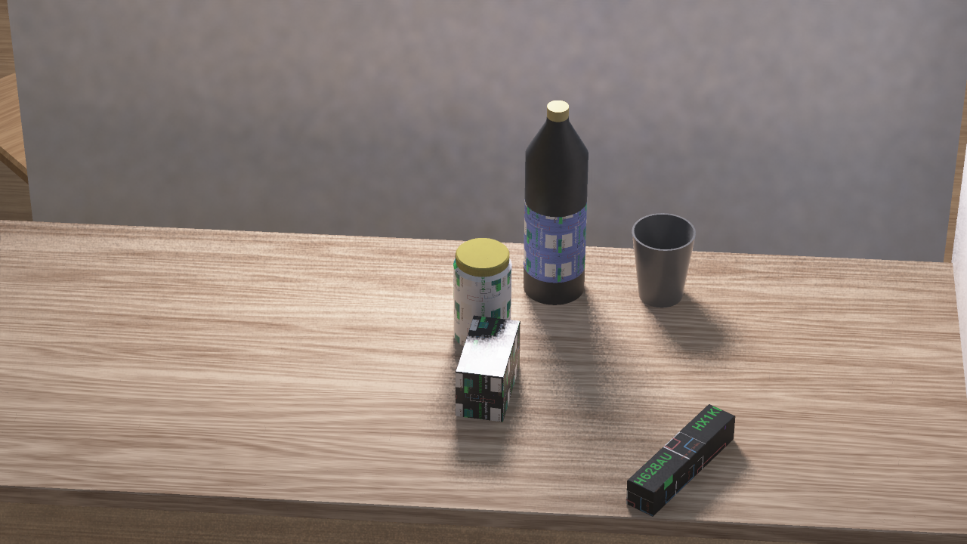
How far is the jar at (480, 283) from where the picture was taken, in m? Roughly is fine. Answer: 3.8
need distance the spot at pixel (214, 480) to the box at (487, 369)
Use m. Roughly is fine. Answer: 0.4
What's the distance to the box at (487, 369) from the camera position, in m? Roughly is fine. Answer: 3.7
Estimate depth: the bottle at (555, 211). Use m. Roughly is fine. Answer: 3.8
